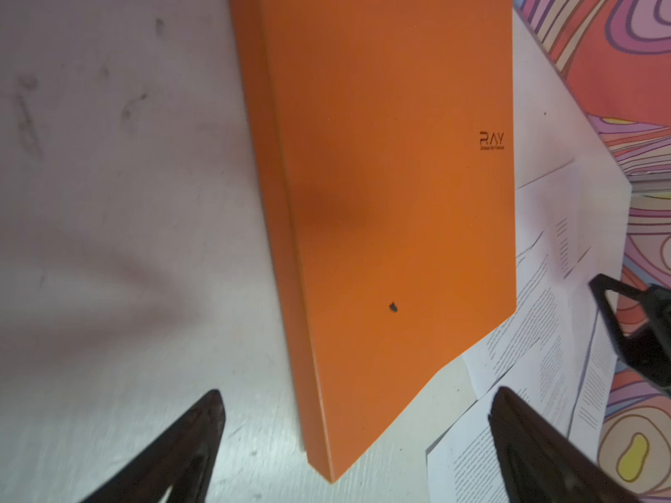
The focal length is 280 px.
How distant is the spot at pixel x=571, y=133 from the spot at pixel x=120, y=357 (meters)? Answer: 0.469 m
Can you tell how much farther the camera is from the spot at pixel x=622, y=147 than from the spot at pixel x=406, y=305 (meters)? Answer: 0.303 m
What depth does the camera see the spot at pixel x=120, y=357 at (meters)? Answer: 0.109 m
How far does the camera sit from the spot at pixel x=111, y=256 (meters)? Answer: 0.105 m
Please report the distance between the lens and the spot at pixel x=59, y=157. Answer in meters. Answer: 0.096 m
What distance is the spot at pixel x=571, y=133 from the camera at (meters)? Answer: 0.330 m
